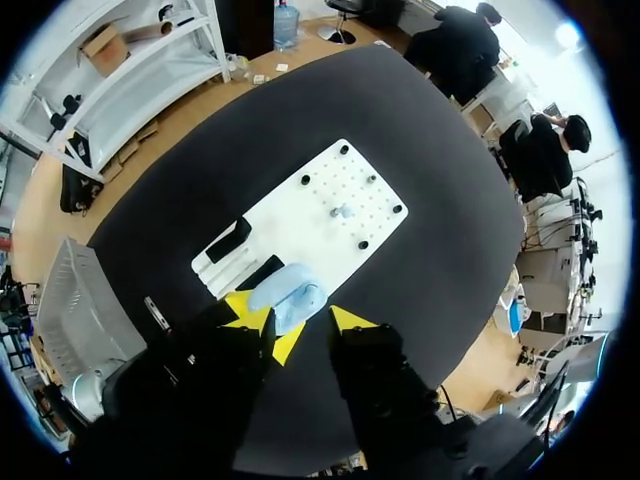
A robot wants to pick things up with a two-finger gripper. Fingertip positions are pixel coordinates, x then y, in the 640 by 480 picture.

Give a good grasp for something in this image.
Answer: [[221, 230], [242, 255]]

